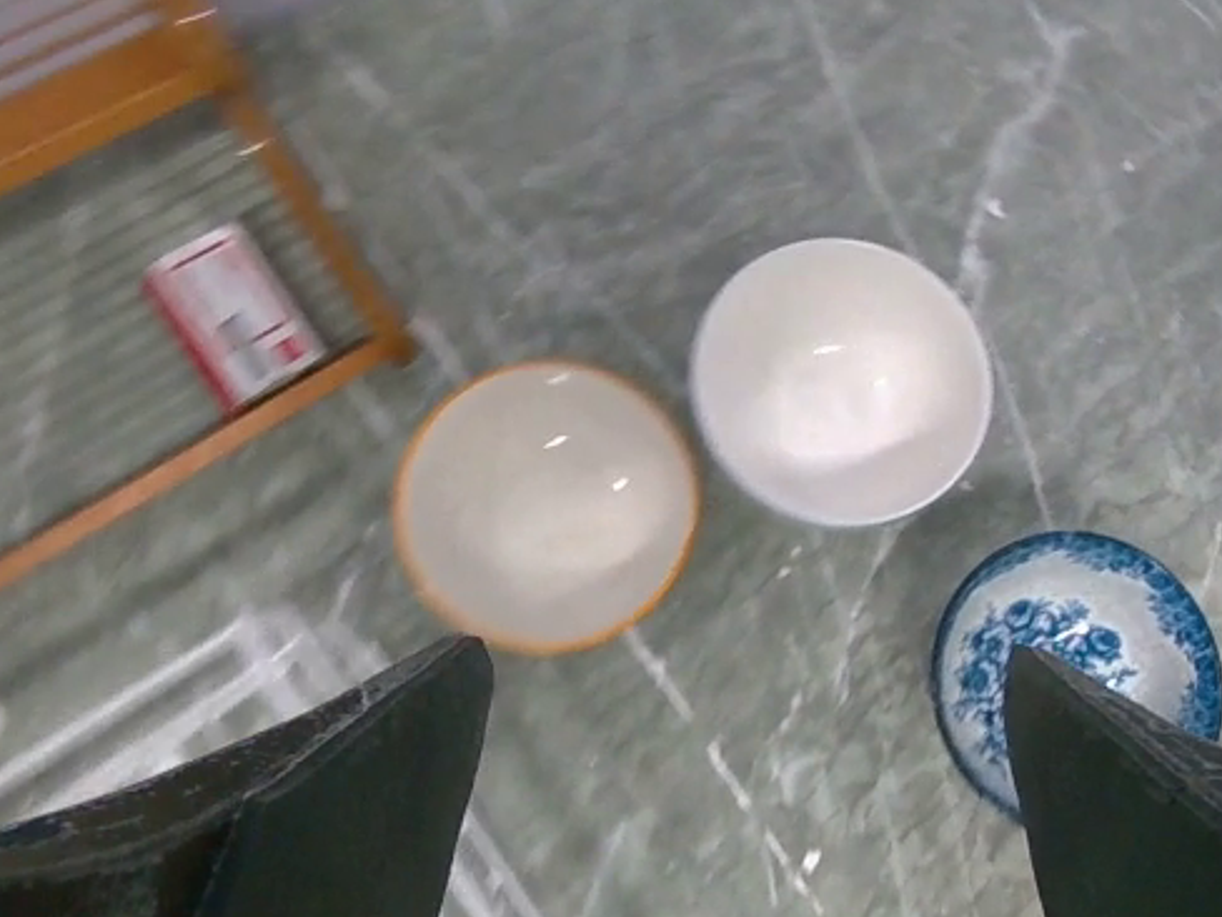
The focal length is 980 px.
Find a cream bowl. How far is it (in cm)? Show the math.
Position in the image: (840, 382)
Edges: (689, 382), (990, 382)
Apparent size = 990 - 689 = 301 px
True size ≈ 11.9 cm
Depth = focal length · true size / apparent size = 980 · 11.9 / 301 = 38.7 cm
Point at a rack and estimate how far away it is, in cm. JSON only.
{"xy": [28, 106], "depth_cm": 27.1}
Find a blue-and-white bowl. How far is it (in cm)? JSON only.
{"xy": [1080, 595], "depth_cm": 41.6}
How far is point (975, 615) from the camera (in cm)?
41.0
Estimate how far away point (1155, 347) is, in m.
0.472
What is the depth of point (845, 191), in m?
0.467
